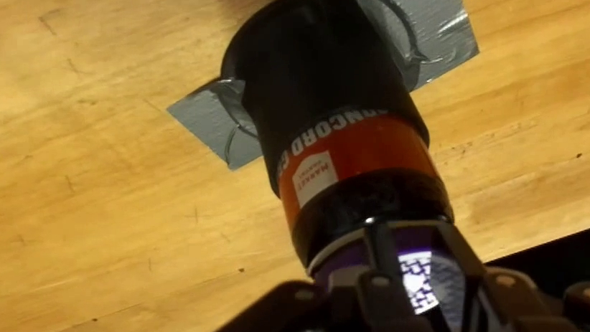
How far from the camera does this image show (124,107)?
28.6 cm

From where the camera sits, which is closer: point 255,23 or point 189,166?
point 255,23

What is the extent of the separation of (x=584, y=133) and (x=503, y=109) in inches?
3.64

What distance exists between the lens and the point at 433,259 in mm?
193

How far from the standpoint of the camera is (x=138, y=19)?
0.248 metres

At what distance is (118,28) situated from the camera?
0.819 ft

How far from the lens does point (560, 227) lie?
52.4 centimetres

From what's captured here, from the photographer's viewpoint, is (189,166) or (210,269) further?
(210,269)

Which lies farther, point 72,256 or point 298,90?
point 72,256

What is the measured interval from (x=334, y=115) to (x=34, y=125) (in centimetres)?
16.5

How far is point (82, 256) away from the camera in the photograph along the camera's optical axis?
0.381 m

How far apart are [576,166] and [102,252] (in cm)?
38.6

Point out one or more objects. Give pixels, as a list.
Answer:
- thin pale rubber band [321,257]

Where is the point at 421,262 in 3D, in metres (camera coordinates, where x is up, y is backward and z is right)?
(-0.037, -0.196, 0.048)

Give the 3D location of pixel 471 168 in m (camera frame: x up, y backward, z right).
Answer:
(-0.002, -0.404, 0.138)

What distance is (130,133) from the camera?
0.990ft

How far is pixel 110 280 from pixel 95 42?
0.737ft

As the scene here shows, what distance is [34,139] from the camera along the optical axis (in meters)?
0.290
